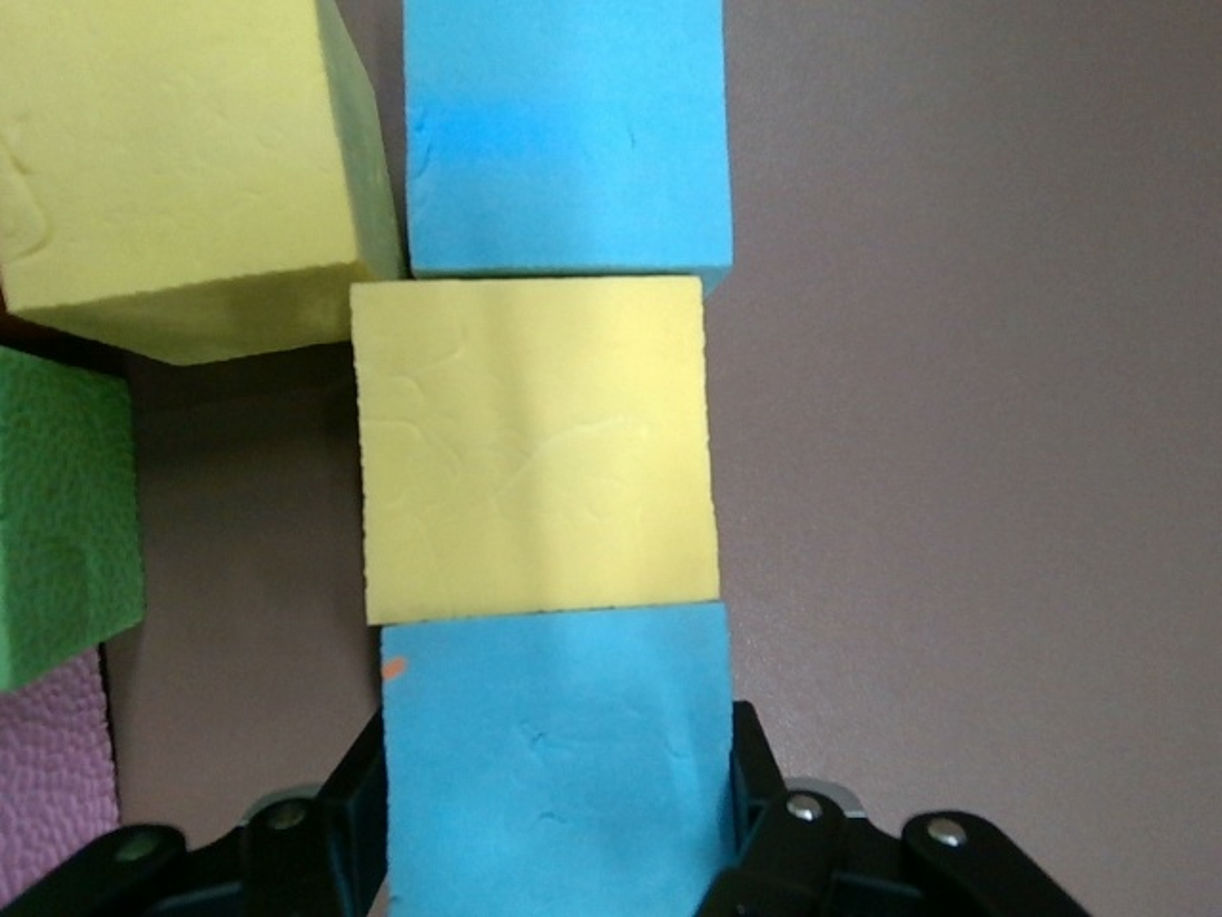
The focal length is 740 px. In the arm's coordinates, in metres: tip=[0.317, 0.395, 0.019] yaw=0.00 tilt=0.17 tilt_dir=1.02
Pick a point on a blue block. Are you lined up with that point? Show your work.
Blue block: pixel (554, 736)
Where the gripper would land: (566, 730)
Offset right in the picture ~ -0.003 m
Offset up in the picture ~ 0.012 m
Picture right, in the arm's axes = (cos(yaw), sin(yaw)) = (cos(0.00), sin(0.00)) = (1.000, 0.000)
Picture up, in the arm's axes = (-sin(yaw), cos(yaw)) = (0.000, 1.000)
Move = offset right * picture right + offset up * picture up = -0.003 * (1.000, 0.000) + 0.012 * (0.000, 1.000) = (-0.003, 0.012) m
Goal = tip + move = (0.317, 0.395) + (-0.003, 0.012) = (0.314, 0.407) m
Length of the move = sqrt((-0.003)**2 + 0.012**2) = 0.012 m
Lined up (within 0.02 m)? 0.012 < 0.02, so yes
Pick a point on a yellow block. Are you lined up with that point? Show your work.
Yellow block: pixel (535, 449)
Where the gripper would land: (566, 730)
Offset right in the picture ~ -0.006 m
Offset up in the picture ~ 0.061 m
Picture right, in the arm's axes = (cos(yaw), sin(yaw)) = (cos(0.00), sin(0.00)) = (1.000, 0.000)
Picture up, in the arm's axes = (-sin(yaw), cos(yaw)) = (0.000, 1.000)
Move = offset right * picture right + offset up * picture up = -0.006 * (1.000, 0.000) + 0.061 * (0.000, 1.000) = (-0.006, 0.061) m
Goal = tip + move = (0.317, 0.395) + (-0.006, 0.061) = (0.311, 0.456) m
Length of the move = sqrt((-0.006)**2 + 0.061**2) = 0.061 m
Lined up (within 0.02 m)? 0.061 >= 0.02, so no
